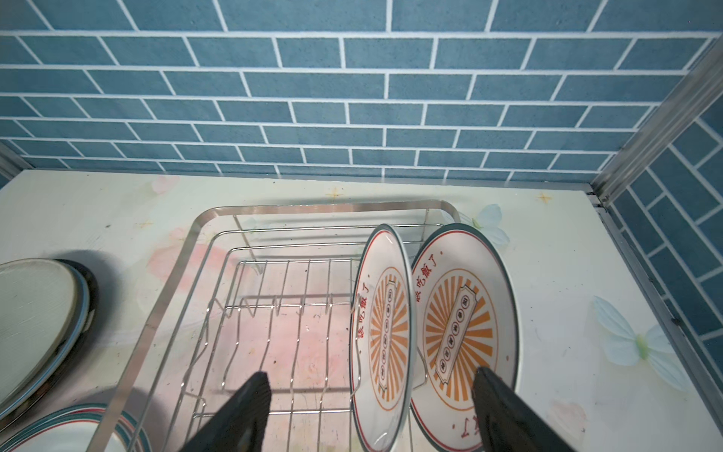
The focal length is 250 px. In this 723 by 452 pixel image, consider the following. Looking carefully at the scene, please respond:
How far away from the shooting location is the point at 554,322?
1.101 ft

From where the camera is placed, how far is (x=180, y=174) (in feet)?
1.758

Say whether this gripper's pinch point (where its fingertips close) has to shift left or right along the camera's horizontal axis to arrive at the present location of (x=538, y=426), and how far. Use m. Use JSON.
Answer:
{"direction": "right", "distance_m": 0.046}

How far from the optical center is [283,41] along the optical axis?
35.0cm

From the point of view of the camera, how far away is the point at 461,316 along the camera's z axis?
226 millimetres

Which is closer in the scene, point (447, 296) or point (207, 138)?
point (447, 296)

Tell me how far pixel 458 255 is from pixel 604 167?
1.473ft

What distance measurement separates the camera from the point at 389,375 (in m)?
0.209

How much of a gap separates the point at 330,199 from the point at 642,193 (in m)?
0.542

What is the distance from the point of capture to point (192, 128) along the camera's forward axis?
0.462 m

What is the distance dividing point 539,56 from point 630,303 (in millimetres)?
341

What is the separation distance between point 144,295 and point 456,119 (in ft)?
1.775

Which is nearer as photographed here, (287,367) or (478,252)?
(478,252)

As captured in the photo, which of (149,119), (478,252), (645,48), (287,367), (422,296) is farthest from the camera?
(149,119)

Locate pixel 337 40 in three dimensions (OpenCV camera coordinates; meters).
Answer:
(-0.041, -0.250, 0.345)

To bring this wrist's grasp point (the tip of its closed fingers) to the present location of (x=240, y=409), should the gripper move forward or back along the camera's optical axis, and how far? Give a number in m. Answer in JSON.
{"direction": "back", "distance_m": 0.025}

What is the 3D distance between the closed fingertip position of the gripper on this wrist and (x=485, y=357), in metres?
0.138

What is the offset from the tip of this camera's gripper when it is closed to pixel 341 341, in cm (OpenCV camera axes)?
(-3.2, 7.5, 23.2)

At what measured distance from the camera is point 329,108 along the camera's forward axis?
1.377ft

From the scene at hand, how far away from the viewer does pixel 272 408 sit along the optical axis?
0.287 m

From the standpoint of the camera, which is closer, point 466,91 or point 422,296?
point 422,296

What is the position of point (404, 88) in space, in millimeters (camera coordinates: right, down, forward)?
(57, -212, 387)

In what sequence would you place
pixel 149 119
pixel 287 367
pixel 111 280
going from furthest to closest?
pixel 149 119
pixel 111 280
pixel 287 367

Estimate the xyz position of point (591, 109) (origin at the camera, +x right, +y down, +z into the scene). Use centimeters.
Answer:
(34.8, -18.6, 39.5)

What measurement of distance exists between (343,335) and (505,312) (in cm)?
21.2

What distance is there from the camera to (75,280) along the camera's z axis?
0.332 m

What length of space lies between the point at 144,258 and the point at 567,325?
62.5cm
